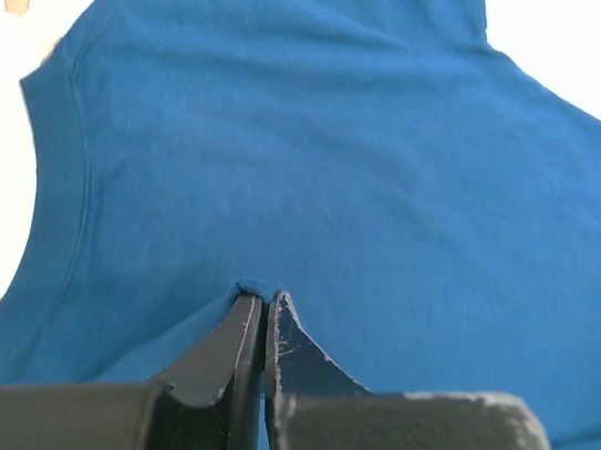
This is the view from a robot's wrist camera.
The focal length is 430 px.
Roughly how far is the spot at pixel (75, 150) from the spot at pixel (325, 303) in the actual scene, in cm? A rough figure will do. Around 16 centimeters.
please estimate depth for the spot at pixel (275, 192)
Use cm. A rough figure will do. Around 25 centimeters.
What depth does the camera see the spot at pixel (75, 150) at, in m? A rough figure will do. Around 0.21 meters.
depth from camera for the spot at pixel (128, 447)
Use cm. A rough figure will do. Around 3 centimeters.
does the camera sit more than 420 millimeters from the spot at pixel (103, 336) No.
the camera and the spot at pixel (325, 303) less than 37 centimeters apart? Yes.
